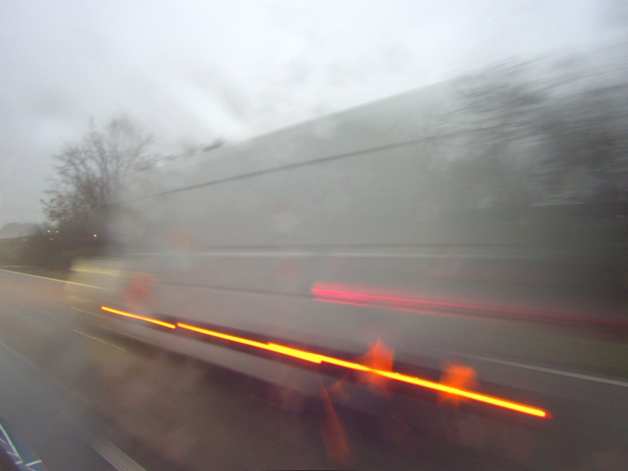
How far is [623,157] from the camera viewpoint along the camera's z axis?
1.72m

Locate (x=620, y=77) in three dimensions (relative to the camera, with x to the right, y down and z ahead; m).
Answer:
(1.38, -0.69, 1.76)

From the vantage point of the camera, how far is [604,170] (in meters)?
1.76

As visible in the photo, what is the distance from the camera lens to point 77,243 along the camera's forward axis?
31.5 metres

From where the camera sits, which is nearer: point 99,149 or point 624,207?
point 624,207

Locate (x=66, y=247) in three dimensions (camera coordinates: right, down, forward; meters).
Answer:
(-19.92, 0.92, 31.45)

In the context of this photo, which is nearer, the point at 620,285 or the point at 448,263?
the point at 620,285

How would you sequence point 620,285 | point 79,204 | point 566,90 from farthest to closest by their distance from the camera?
1. point 79,204
2. point 566,90
3. point 620,285

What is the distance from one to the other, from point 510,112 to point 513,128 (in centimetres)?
8

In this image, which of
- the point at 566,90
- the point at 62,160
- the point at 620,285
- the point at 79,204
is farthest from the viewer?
the point at 62,160

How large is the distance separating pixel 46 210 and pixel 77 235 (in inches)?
145

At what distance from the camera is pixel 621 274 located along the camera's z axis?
167cm

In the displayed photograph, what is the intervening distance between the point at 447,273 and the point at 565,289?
56 centimetres

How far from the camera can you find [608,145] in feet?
5.80

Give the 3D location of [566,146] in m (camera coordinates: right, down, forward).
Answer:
(1.21, -0.41, 1.87)

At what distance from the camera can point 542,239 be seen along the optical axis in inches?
74.9

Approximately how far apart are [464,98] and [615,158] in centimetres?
81

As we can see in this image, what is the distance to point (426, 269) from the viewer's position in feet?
7.42

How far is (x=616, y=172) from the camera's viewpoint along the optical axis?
173 cm

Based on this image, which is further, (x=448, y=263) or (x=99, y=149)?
(x=99, y=149)

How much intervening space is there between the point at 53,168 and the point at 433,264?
41.0 metres

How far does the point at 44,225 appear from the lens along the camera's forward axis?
120 ft

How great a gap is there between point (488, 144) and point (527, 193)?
1.14 feet
